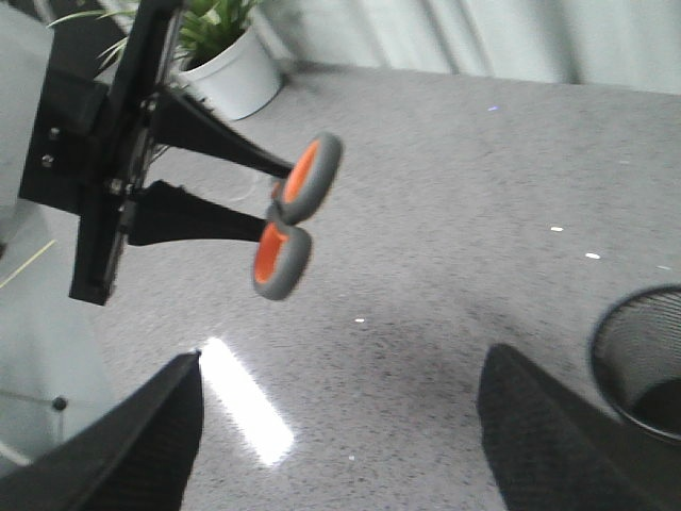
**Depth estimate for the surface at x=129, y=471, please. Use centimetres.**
7.6 cm

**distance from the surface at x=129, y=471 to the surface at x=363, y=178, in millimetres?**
628 mm

